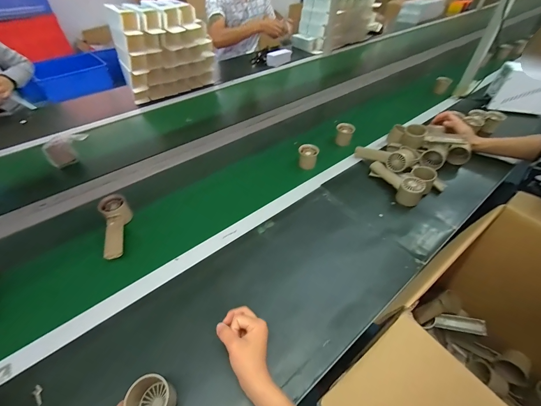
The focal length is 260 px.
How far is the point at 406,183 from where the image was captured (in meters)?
0.643

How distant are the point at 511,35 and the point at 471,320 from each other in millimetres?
2278

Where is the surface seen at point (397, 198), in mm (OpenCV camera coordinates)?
(330, -12, 664)

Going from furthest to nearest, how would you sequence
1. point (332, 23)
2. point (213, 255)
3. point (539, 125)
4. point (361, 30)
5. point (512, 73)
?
point (361, 30) → point (332, 23) → point (539, 125) → point (512, 73) → point (213, 255)

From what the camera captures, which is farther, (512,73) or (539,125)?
(539,125)

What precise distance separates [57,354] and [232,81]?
1193 mm

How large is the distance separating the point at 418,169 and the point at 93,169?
962 mm

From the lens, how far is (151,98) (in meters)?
1.090

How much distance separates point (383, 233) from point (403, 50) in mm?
1836

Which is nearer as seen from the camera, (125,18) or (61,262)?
(61,262)

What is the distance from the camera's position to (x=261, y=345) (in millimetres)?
382

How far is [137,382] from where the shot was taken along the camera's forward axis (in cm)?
35.6

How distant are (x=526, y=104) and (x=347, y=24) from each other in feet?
3.471

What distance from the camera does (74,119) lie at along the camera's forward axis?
1092mm

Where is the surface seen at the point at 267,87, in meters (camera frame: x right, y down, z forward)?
(-0.019, -0.705, 1.554)

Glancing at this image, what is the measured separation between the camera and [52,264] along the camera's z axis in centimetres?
56.4

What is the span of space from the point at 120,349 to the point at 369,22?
2116 mm

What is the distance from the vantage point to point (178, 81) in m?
1.124

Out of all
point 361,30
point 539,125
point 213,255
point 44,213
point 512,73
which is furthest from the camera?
point 361,30

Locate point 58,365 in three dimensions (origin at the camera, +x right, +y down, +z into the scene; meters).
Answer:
(-0.341, 0.263, 0.411)

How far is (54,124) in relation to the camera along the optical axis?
1.046 m

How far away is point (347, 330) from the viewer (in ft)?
1.488
